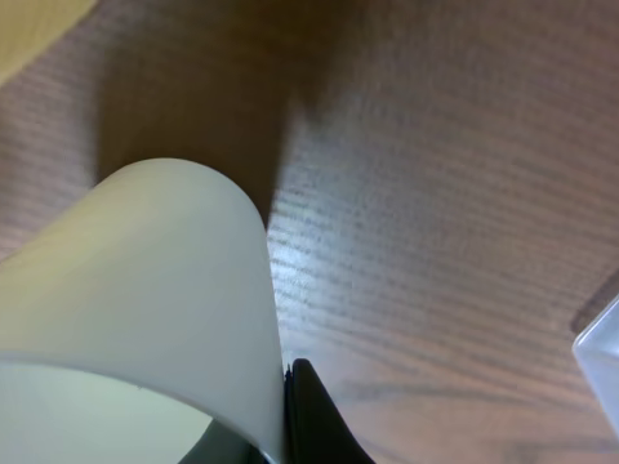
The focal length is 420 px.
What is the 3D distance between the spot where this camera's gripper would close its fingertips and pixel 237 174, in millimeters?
62

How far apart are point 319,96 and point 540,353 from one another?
13.8 cm

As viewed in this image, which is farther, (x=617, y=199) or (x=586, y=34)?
(x=617, y=199)

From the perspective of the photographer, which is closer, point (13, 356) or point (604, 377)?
point (13, 356)

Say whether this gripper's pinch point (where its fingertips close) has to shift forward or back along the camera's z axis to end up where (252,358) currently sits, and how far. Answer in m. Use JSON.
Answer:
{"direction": "back", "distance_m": 0.024}

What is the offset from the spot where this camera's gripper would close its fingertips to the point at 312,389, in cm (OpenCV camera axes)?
(0.8, -0.6, -1.7)

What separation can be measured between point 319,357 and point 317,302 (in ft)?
0.105

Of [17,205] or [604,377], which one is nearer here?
[17,205]

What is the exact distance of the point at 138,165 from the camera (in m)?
0.118

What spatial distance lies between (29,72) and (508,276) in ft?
0.525

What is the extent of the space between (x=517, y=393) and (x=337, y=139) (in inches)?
5.76

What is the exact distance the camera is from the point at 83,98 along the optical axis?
0.111m

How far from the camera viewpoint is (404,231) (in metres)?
0.138

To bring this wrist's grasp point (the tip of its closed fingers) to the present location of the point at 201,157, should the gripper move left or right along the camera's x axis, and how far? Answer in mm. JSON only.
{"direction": "left", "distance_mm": 24}

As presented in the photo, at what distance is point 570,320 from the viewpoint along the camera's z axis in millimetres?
163

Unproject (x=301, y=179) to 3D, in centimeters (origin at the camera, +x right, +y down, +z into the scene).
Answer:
(-0.3, -1.6, 12.7)

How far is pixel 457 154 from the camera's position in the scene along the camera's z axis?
123 mm

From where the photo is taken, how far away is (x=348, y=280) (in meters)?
0.150

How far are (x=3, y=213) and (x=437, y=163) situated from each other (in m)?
0.138

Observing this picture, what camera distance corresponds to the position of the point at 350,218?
0.135 m

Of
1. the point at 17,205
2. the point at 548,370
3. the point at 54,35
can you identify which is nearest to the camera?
the point at 54,35

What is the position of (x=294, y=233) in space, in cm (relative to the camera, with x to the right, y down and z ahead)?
(-0.5, 0.1, 13.8)

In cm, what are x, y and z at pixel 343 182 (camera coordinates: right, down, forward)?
(1.0, -1.5, 12.8)

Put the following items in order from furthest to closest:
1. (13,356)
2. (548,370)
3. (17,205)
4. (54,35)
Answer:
1. (548,370)
2. (17,205)
3. (54,35)
4. (13,356)

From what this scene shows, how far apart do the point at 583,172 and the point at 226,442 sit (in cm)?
12.3

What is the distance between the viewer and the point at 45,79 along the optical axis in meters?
0.107

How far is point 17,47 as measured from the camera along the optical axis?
101 mm
